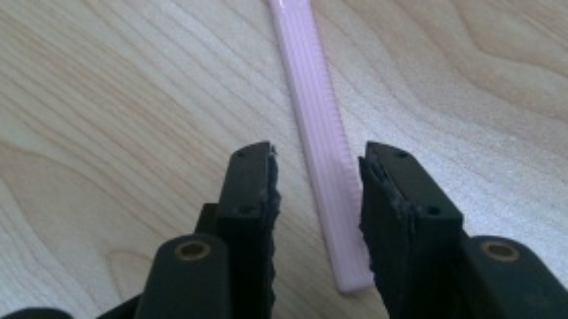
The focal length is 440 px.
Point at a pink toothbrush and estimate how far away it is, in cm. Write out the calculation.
Pixel: (337, 189)
Endpoints: (295, 104), (333, 94)
Size in pixels = √((333 - 295)² + (104 - 94)²) = 39 px
Real size ≈ 1.2 cm
Depth = focal length · real size / size in pixels = 440 · 1.2 / 39 = 13.5 cm
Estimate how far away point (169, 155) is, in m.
0.139
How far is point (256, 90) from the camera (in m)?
0.141
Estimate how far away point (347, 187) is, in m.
0.130
